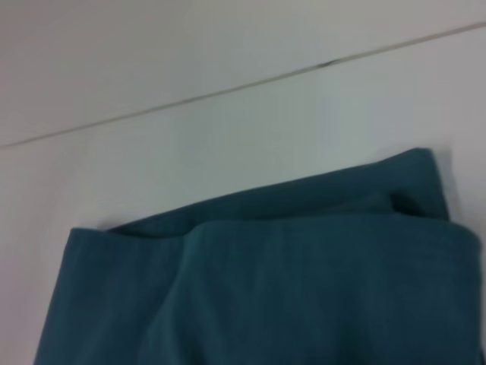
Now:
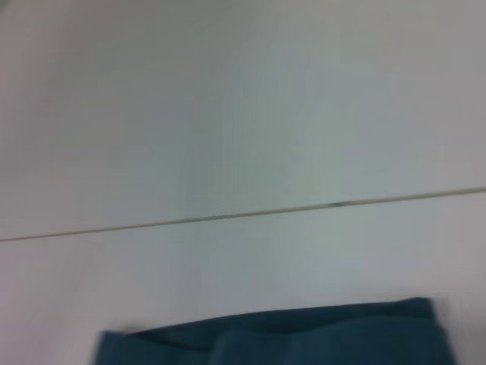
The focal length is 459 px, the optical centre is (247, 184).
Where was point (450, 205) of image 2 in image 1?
[451, 46]
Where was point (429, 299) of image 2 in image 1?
[429, 150]
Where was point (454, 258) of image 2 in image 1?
[456, 103]
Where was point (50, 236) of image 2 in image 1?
[17, 143]
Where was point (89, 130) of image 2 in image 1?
[45, 27]
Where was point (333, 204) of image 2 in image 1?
[318, 66]
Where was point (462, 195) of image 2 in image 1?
[465, 33]
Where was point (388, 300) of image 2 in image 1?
[382, 158]
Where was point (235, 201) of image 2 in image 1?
[210, 79]
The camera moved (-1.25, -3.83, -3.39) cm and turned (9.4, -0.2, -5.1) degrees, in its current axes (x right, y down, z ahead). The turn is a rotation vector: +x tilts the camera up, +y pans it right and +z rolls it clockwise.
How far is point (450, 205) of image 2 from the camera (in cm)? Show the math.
Same point in image 1: (451, 46)
Lens distortion: small
With the camera's turn undone = (451, 46) rotated by (-9.4, 0.2, 5.1) degrees = (454, 143)
Disparity in y = 143 − 205 = -62 px
Pixels from centre = 143 − 184 = -41 px
Depth = (focal length × move down − pixels from centre × move ahead) ÷ disparity = (459 × (-3.83) − (-41) × (-3.39)) ÷ (-62) = (-1757.97 − 138.99) ÷ (-62) = -1896.96 ÷ (-62) = 30.6 cm
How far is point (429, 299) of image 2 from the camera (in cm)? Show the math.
Same point in image 1: (429, 150)
Lens distortion: small
With the camera's turn undone = (429, 150) rotated by (-9.4, 0.2, 5.1) degrees = (431, 242)
Disparity in y = 242 − 299 = -57 px
Pixels from centre = 242 − 184 = 58 px
Depth = (focal length × move down − pixels from centre × move ahead) ÷ disparity = (459 × (-3.83) − 58 × (-3.39)) ÷ (-57) = (-1757.97 − (-196.62)) ÷ (-57) = -1561.35 ÷ (-57) = 27.4 cm
